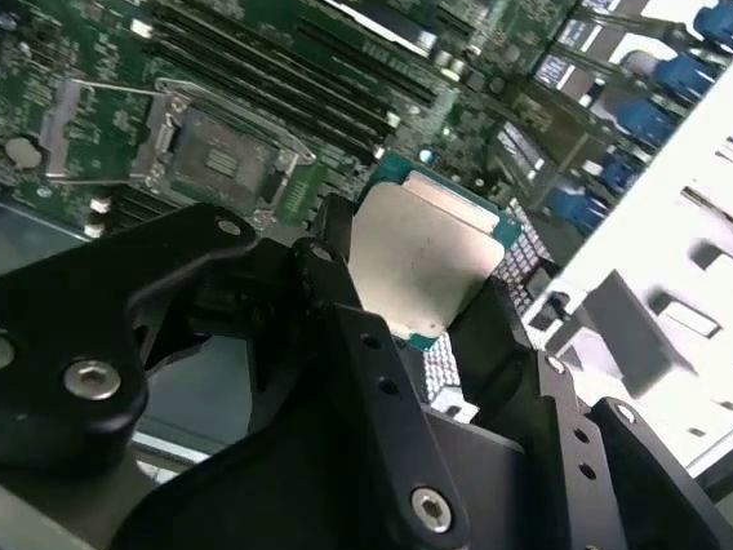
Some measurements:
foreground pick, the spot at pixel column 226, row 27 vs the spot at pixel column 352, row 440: the spot at pixel column 352, row 440
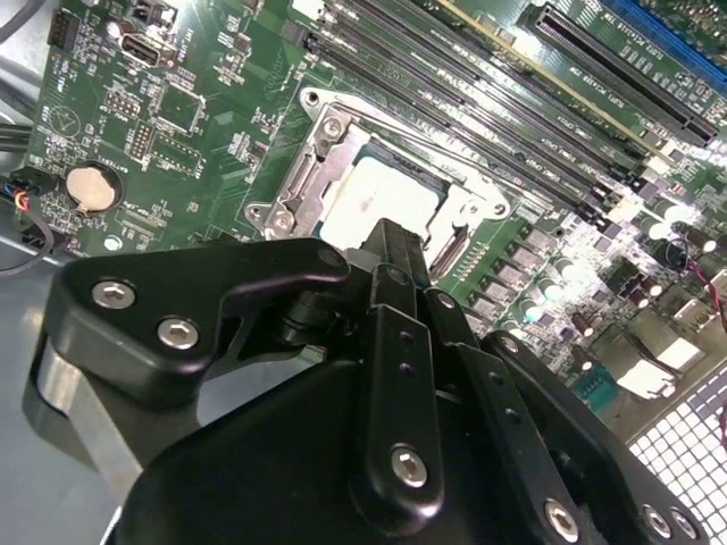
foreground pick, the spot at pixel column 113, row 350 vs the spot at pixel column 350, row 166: the spot at pixel column 113, row 350
